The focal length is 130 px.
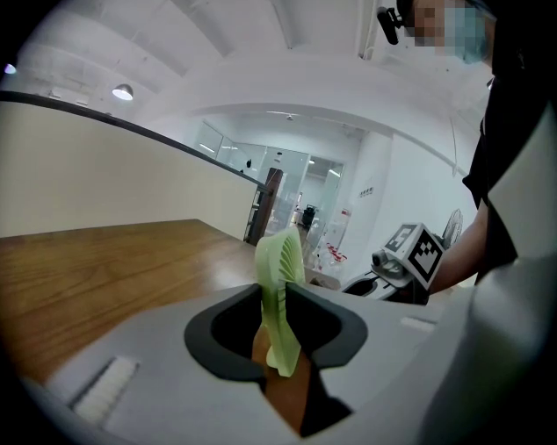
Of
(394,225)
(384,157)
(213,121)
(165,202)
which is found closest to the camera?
(165,202)

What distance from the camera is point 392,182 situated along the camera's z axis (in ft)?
3.919

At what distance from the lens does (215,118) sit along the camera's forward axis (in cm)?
277.3

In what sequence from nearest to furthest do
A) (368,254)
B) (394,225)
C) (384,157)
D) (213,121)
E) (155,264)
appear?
1. (155,264)
2. (394,225)
3. (368,254)
4. (384,157)
5. (213,121)

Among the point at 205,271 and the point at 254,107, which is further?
the point at 254,107

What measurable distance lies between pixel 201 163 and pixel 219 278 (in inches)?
17.63

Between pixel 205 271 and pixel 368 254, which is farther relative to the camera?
pixel 368 254

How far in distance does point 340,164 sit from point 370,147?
3.716 ft

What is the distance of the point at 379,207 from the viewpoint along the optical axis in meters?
1.284

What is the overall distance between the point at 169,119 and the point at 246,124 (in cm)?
216.0

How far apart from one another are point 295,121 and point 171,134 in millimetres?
3127

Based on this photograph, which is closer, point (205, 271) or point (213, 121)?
point (205, 271)

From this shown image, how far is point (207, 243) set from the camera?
0.361 metres

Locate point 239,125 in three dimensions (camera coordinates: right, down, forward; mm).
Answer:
(-1213, -3065, 3487)

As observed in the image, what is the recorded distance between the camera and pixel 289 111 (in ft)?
4.985

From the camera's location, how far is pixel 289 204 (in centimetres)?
359.1

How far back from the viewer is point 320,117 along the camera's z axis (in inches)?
57.60

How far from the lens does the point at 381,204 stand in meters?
1.235

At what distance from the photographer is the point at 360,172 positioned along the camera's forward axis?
2.450m

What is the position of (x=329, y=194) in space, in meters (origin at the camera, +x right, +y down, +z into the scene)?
(1.421, -0.774, 3.486)

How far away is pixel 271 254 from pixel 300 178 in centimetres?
359.4

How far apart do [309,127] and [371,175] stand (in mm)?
2276

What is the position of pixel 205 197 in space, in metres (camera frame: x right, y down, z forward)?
(-0.328, -0.110, 0.541)
